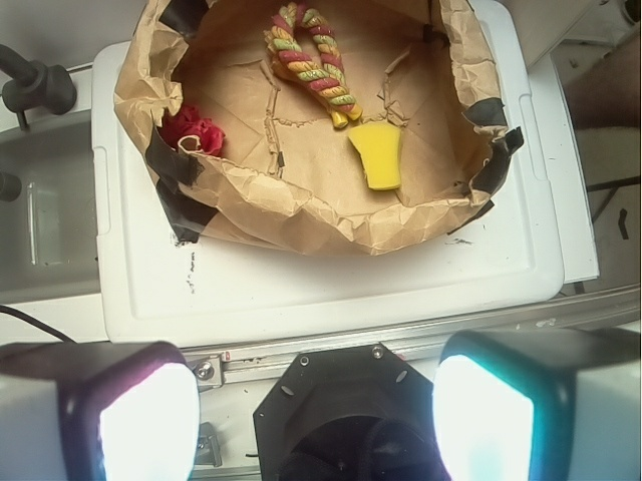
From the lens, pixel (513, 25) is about 34 centimetres away.
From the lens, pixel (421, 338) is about 32 centimetres away.
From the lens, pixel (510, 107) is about 34 centimetres away.
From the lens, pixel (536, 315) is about 33 centimetres away.
